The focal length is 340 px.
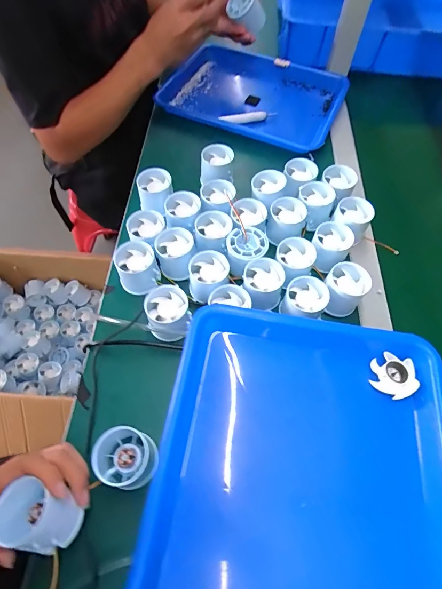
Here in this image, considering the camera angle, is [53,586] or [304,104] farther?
[304,104]

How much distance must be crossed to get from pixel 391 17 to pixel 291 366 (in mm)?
904

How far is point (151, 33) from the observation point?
501 millimetres

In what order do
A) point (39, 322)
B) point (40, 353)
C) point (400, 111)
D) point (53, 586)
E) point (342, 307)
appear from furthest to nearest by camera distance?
point (39, 322) → point (40, 353) → point (400, 111) → point (342, 307) → point (53, 586)

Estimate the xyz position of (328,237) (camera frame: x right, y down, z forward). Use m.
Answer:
(0.149, -0.080, 0.477)

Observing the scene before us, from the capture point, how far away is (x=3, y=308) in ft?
3.056

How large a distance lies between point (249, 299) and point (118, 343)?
167mm

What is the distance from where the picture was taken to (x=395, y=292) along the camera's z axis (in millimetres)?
707

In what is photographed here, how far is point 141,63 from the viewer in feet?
1.717

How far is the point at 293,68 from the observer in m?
0.727

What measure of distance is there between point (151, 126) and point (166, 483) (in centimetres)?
59.9

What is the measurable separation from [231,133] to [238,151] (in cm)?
4.6

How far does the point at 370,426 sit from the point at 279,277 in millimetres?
196

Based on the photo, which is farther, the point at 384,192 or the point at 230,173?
the point at 384,192

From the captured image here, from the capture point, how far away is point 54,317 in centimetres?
98.1

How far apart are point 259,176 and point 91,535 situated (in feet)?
1.605

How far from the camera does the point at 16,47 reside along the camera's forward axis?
0.447 m

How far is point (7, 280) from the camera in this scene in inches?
38.48

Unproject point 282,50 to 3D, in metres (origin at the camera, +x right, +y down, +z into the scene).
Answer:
(0.139, -0.556, 0.782)

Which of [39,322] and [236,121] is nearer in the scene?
[236,121]

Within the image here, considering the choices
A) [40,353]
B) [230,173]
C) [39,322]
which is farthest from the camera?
[39,322]

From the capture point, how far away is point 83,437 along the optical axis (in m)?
0.400

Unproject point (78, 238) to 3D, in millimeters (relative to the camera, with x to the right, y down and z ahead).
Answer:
(-421, -164, 1011)
